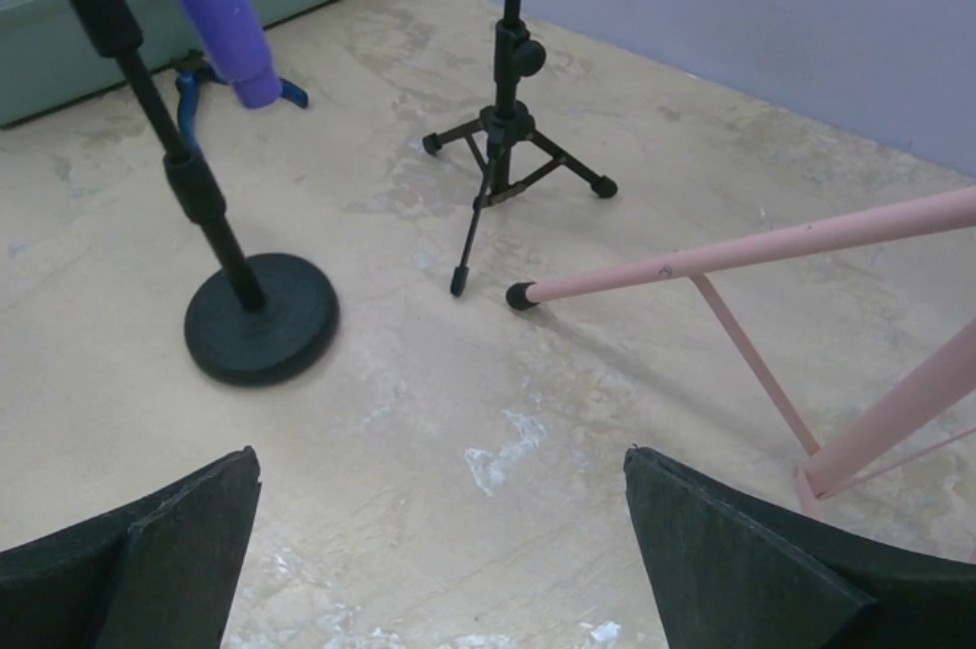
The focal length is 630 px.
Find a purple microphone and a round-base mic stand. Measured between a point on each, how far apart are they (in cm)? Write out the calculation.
Purple microphone: pixel (223, 22), depth ~ 29.5 cm
Round-base mic stand: pixel (261, 313), depth ~ 44.6 cm
Gap in the image plane ~ 14.1 cm
Depth gap = 44.6 - 29.5 = 15.1 cm
Straight-line distance = sqrt(gap in the image plane**2 + depth gap**2) = sqrt(14.1**2 + 15.1**2) = 20.7 cm
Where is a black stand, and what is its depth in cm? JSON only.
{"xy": [506, 121], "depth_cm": 44.3}
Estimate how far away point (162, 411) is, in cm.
42.4
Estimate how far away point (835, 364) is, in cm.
43.4
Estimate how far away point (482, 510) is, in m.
0.382
